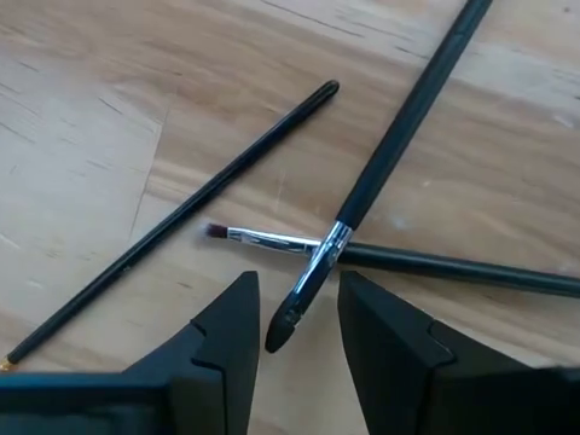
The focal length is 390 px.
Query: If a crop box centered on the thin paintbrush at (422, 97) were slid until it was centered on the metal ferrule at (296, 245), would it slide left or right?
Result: Left
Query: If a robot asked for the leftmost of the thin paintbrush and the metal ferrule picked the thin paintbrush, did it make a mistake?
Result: Yes
